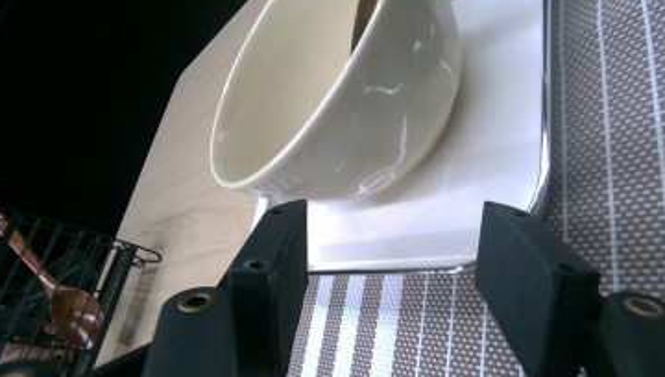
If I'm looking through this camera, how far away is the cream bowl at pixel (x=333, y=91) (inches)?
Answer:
4.5 in
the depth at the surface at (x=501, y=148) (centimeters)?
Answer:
14.3 cm
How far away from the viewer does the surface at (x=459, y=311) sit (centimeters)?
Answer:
13.5 cm
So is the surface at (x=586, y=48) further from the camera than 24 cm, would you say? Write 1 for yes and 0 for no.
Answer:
0
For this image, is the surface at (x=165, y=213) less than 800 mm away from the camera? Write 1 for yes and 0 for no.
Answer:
1
